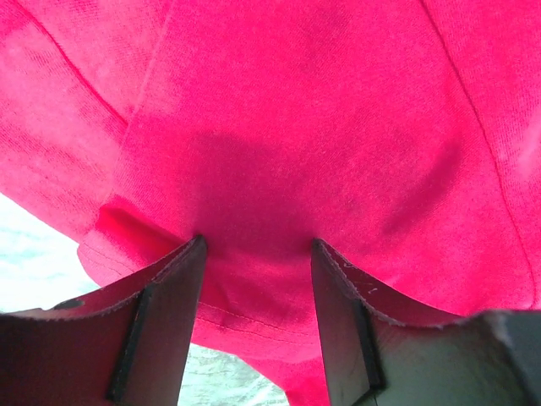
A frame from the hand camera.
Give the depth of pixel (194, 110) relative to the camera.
4.6 inches
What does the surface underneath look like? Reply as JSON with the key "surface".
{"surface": "pale whitish-green, slightly mottled"}
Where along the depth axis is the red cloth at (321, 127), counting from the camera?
4.8 inches
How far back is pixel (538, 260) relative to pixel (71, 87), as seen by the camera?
1.4 inches
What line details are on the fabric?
Stitched seams
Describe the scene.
A bright pinkish-red piece of fabric with visible seams fills most of the view, lying over a pale, whitish-green surface. Two dark gripper fingers reach in from the bottom corners, and their shadows fall on the fabric.
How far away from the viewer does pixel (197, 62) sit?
4.3 inches
